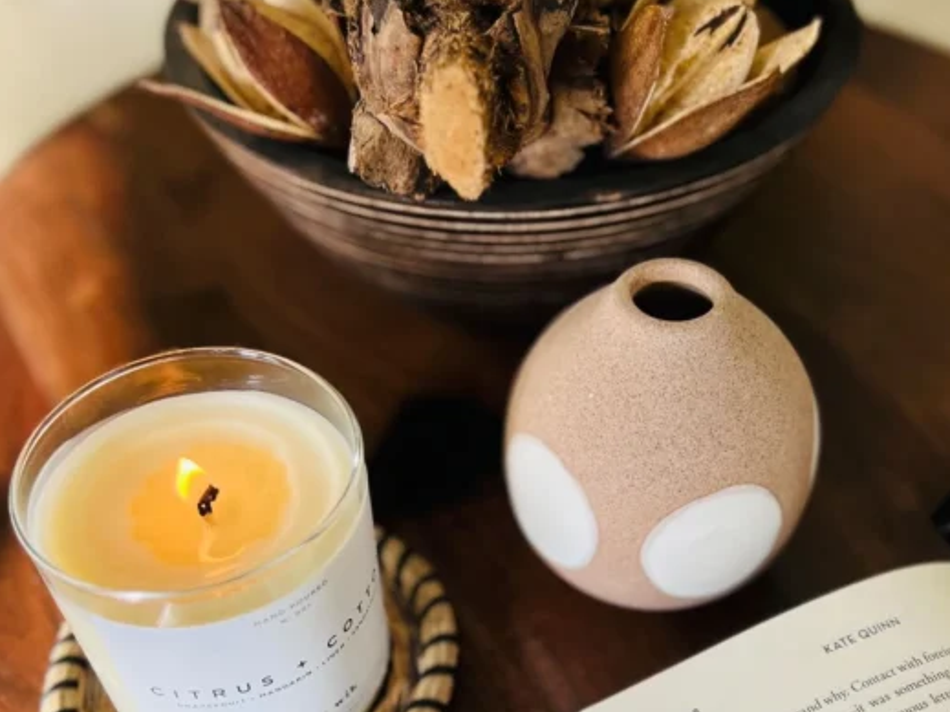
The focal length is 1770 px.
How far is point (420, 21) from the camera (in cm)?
50.9
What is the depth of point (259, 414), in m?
0.536
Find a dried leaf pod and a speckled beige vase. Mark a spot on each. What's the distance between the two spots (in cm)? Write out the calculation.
Dried leaf pod: pixel (685, 41), depth ≈ 55.7 cm
Speckled beige vase: pixel (659, 438), depth ≈ 52.3 cm
Gap in the image plane ≈ 12.7 cm
Depth gap = 55.7 − 52.3 = 3.4 cm
Straight-line distance = √(gap in the image plane² + depth gap²) = √(12.7² + 3.4²) = 13.1 cm
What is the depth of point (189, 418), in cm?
53.5
